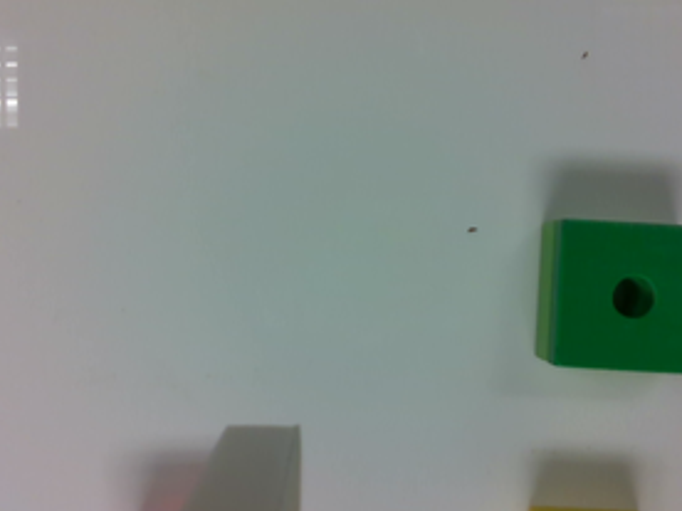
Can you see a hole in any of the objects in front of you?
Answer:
Yes, I can see a round hole in the green block.
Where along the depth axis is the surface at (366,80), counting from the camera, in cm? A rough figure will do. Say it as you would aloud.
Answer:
thirty-three centimetres
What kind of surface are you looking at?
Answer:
I'm looking at a smooth, pale, slightly shiny surface with a couple of small dark specks on it.
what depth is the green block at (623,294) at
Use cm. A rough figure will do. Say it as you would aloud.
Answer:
thirty-two centimetres
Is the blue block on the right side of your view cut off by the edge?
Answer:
The block on the right that is cut off by the edge is green, not blue.
